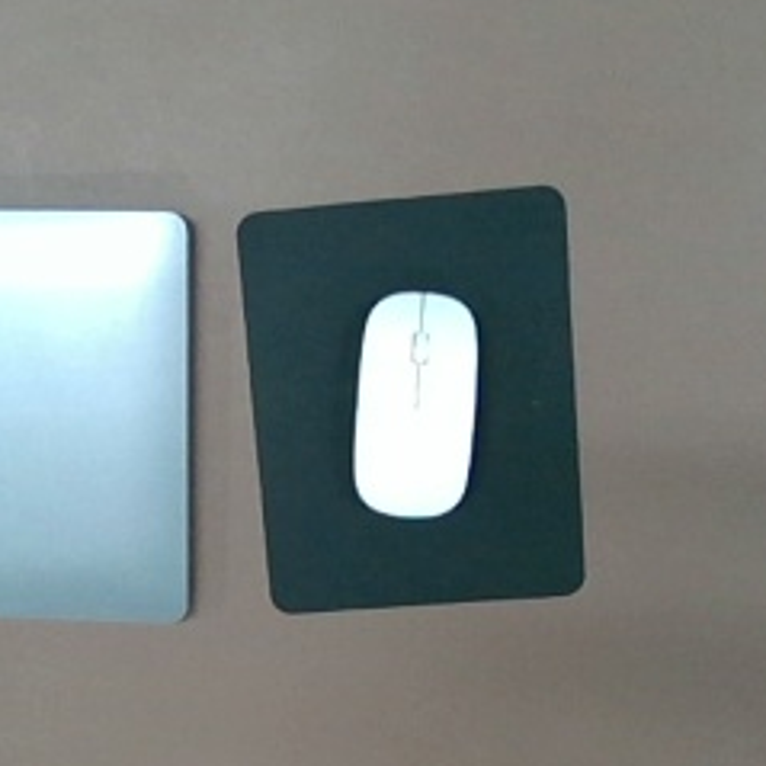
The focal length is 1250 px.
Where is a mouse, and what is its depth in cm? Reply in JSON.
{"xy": [418, 360], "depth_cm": 61.6}
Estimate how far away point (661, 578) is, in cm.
64.5
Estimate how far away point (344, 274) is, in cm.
62.9
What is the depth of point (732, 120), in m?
0.605
